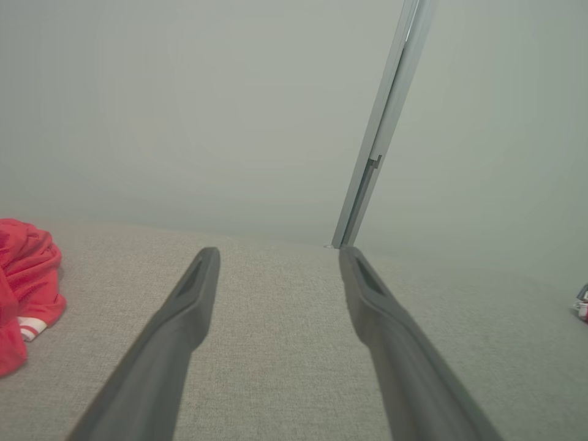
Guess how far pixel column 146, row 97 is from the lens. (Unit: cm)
59.8
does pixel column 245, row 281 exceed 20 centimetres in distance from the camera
yep
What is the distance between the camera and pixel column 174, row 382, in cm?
6.7
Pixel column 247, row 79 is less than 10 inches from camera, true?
nope
